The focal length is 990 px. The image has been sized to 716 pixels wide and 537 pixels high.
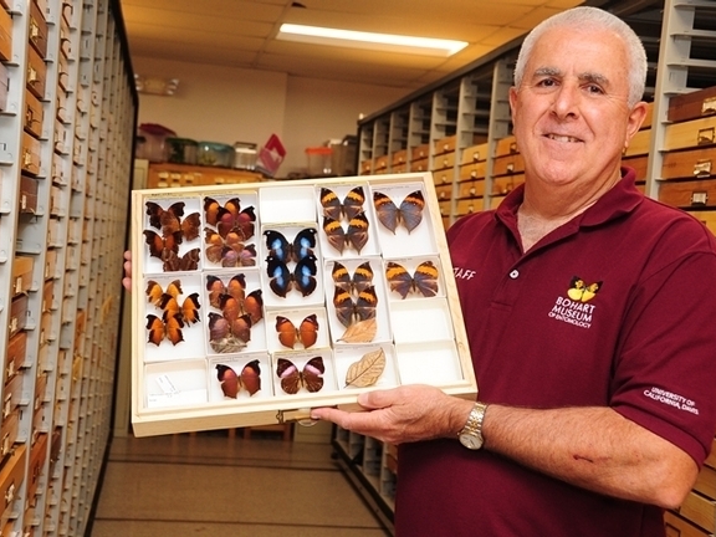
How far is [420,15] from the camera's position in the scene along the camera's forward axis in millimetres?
7609

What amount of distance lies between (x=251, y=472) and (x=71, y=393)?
3.80 metres

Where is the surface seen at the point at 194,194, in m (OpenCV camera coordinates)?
(-0.36, -0.16, 2.16)

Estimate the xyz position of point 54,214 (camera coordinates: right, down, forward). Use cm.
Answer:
(-88, -16, 286)

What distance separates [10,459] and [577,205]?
1503mm

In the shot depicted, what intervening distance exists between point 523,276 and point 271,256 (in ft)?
1.73

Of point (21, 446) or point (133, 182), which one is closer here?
point (21, 446)

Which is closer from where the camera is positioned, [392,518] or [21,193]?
[21,193]

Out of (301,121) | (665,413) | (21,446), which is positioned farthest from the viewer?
(301,121)

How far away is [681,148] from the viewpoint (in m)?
3.28

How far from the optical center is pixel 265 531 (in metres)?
5.87

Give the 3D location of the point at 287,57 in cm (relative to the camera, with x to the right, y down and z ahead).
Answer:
(-70, -209, 980)

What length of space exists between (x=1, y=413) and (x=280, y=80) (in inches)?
346

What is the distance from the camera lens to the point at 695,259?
1.74m

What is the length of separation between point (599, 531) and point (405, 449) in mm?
447

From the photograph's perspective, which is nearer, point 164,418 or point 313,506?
point 164,418

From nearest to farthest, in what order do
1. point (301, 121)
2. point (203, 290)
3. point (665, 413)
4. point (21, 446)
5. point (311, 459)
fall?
point (665, 413)
point (203, 290)
point (21, 446)
point (311, 459)
point (301, 121)

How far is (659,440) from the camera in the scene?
167 cm

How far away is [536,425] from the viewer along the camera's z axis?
1781mm

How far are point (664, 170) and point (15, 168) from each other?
7.16 ft

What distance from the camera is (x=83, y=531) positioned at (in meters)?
5.13

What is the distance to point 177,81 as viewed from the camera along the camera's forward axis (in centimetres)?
1021

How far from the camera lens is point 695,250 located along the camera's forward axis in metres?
1.75
